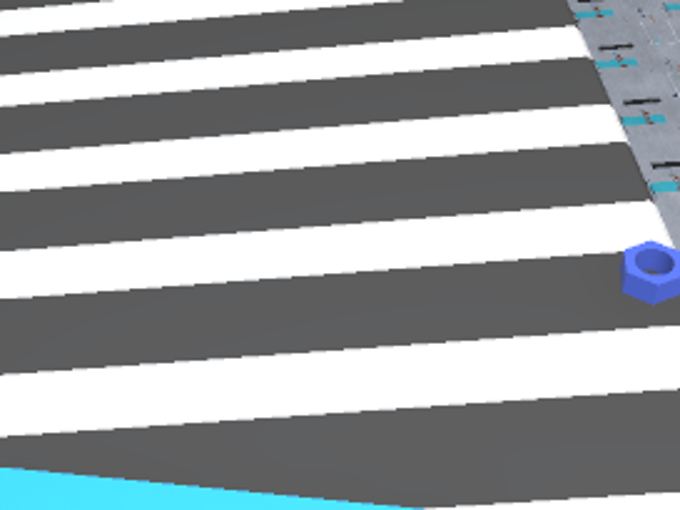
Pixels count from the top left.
[request] depth of the point at (384,434)
Use inches.
[reply] About 7.9 inches.
[request] Which of the point at (292,120) and the point at (105,424) is the camera farther from?
[reply] The point at (292,120).
[request] Work out how far the point at (255,503) is from the camera's viewpoint. Use inches.
[reply] About 7.2 inches.
[request] What's the camera depth reading for the nut @ (653,262), in inches?
[reply] About 9.0 inches.
[request] Depth to the point at (23,371), please. Use inches.
[reply] About 8.5 inches.
[request] I'm trying to tell which is farther from the camera, the point at (48,123) or the point at (23,240).
[reply] The point at (48,123).
[request] I want to know how far the point at (23,240) is from the nut @ (653,262). Use inches.
[reply] About 6.2 inches.
[request] What's the distance between the point at (23,371) and the point at (105,424), in inches?
[reply] About 1.1 inches.
